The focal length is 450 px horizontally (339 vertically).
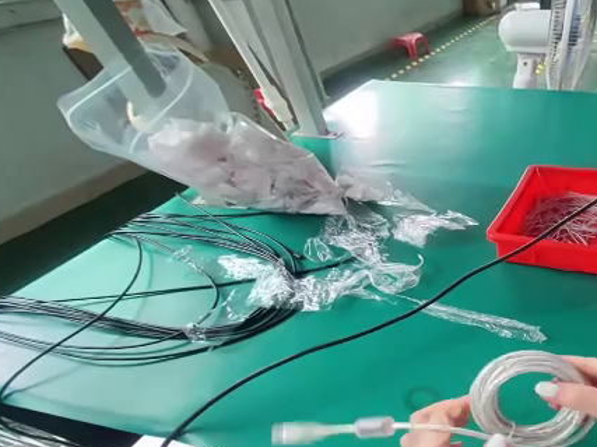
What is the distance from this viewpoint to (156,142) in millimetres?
707

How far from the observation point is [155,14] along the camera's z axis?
32.83 inches

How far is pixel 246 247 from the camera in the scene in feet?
2.269

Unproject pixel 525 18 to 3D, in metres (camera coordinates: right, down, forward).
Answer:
(0.584, -0.716, 1.206)

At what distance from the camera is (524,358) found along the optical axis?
0.237 meters

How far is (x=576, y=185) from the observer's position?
24.17 inches

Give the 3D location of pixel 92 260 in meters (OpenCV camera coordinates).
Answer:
(-0.251, 0.074, 0.743)

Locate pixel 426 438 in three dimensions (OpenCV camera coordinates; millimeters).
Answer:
(71, 176, 251)

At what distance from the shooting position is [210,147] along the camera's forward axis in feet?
2.276

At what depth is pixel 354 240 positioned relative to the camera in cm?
64.4

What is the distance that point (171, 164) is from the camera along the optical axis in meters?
0.694

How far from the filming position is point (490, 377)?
0.240 meters

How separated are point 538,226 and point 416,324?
27.6 centimetres
